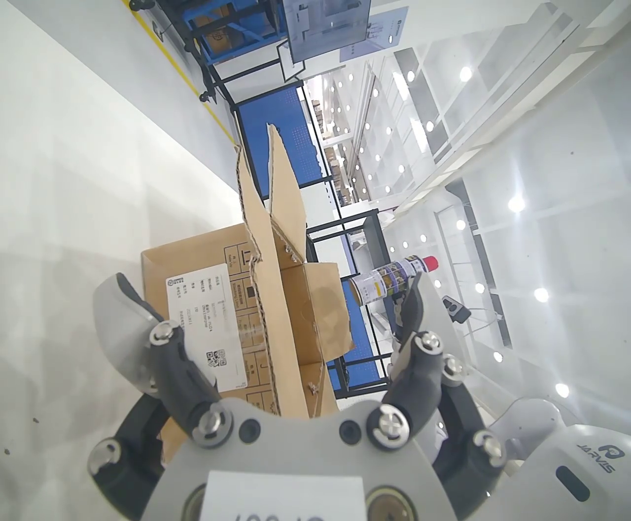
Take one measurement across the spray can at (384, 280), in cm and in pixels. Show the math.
Real size ≈ 20.5 cm
Opposite edges: (352, 292), (438, 262)
Size in pixels = √((438 - 352)² + (292 - 262)²) = 91 px
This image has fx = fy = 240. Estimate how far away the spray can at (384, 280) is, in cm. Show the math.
Depth = focal length · real size / size in pixels = 240 · 20.5 / 91 = 54.1 cm
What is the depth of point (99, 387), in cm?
18.4
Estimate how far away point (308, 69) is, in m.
2.965
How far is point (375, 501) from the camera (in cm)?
4.8
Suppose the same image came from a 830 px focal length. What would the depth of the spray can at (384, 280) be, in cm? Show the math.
Depth = focal length · real size / size in pixels = 830 · 20.5 / 91 = 187.0 cm
